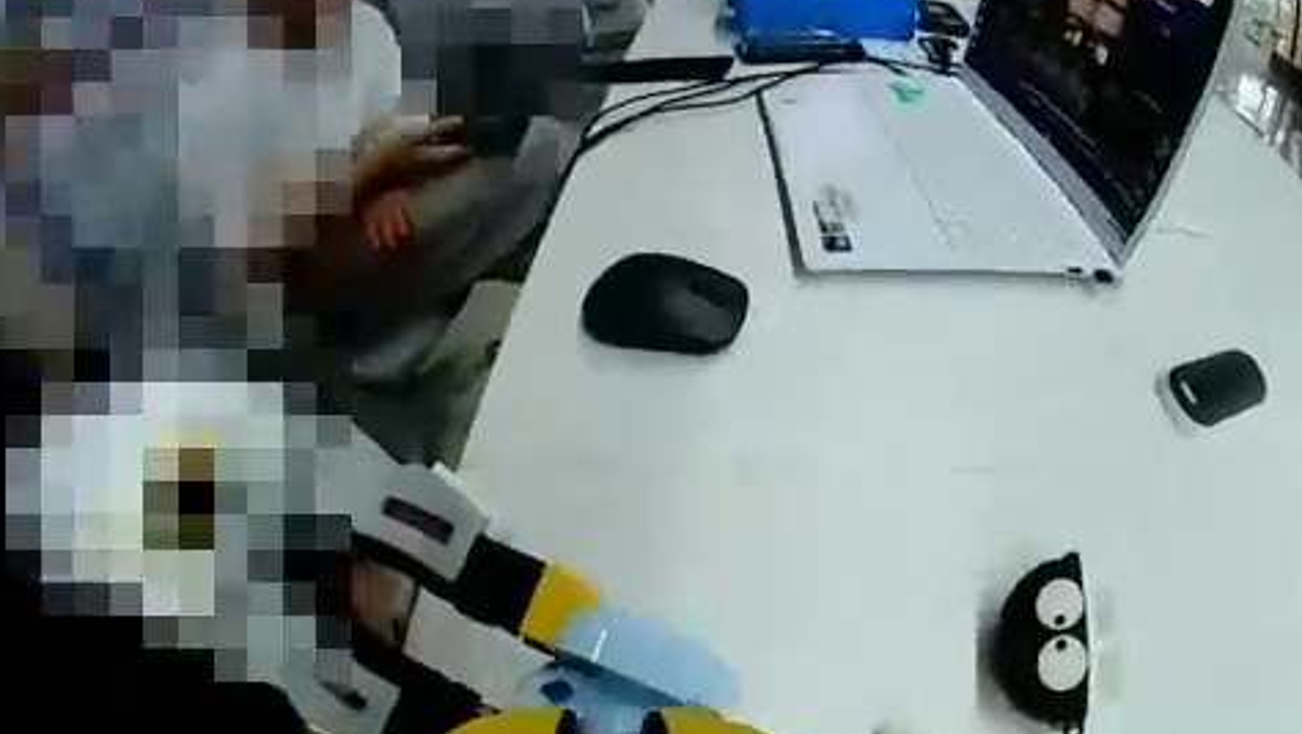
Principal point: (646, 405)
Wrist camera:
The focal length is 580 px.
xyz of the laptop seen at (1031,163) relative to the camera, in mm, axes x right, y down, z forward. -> (349, -231, 360)
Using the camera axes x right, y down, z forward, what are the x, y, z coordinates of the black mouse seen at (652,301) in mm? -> (18, -76, 321)
